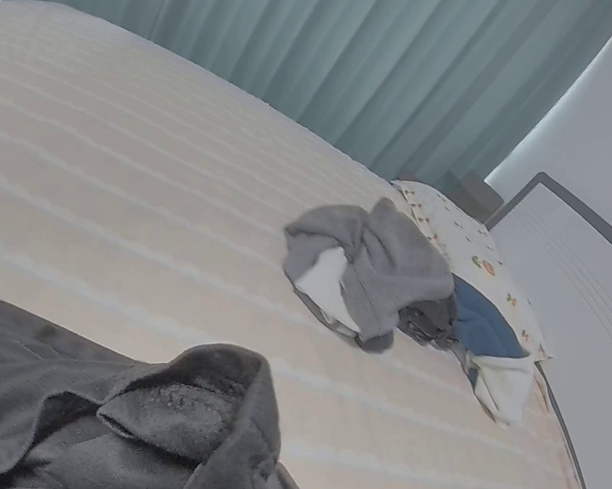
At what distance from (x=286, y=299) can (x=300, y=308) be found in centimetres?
2.2

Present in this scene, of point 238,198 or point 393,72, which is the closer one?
point 238,198

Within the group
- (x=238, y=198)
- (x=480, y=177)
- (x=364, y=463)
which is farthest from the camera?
(x=480, y=177)

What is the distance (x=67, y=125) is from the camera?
38.3 centimetres

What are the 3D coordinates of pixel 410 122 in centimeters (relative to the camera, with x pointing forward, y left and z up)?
(152.0, -49.5, 57.1)

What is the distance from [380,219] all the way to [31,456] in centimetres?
46.2

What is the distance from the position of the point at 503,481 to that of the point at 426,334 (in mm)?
267

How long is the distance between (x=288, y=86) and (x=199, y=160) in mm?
1090

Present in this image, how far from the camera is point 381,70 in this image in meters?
1.397

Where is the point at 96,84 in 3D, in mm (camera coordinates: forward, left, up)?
(530, 383, 324)

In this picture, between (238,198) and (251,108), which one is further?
(251,108)

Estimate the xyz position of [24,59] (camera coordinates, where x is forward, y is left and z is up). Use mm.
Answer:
(455, 512, 386)

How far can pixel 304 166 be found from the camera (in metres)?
0.821

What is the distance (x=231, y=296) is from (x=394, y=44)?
1430mm

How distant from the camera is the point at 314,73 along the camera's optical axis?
4.641ft

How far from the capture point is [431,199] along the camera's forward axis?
1.155 metres

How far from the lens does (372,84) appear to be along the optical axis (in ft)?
4.698

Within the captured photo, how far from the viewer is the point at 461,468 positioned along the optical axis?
362 millimetres

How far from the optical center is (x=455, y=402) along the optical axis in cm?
46.5

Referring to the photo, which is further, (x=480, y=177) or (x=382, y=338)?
(x=480, y=177)

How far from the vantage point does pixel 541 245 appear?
1085 millimetres

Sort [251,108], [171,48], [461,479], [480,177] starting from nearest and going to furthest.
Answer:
1. [461,479]
2. [251,108]
3. [171,48]
4. [480,177]

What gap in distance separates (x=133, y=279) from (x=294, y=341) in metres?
0.179
